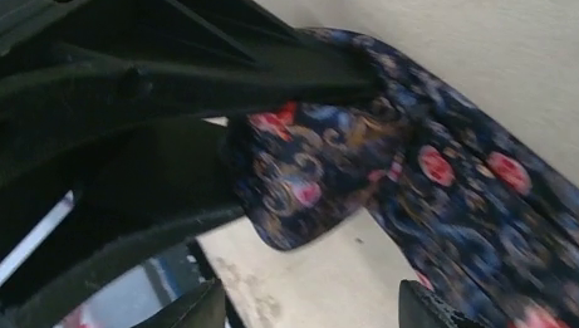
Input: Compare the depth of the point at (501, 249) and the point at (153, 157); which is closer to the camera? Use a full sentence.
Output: Between the point at (501, 249) and the point at (153, 157), the one closer to the camera is the point at (501, 249).
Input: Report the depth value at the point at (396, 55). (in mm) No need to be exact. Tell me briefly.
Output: The point at (396, 55) is at a depth of 172 mm.
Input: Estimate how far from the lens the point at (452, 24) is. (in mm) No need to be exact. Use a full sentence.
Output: From the viewpoint of this photo, the point at (452, 24) is 153 mm away.
